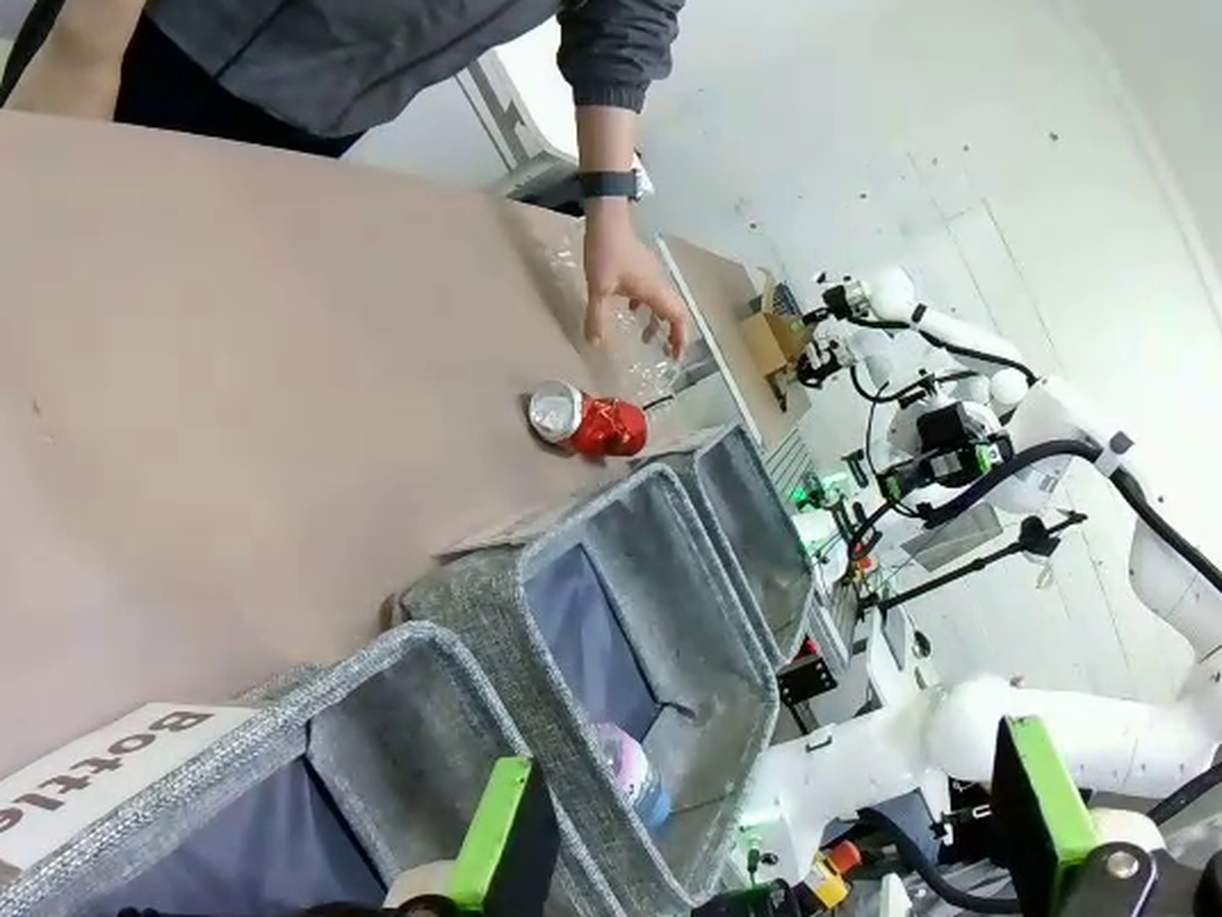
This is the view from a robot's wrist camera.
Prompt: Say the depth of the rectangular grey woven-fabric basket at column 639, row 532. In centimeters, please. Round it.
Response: approximately 67 cm

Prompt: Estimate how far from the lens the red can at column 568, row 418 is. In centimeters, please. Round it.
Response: approximately 67 cm

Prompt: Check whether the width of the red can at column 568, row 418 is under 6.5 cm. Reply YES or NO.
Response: YES

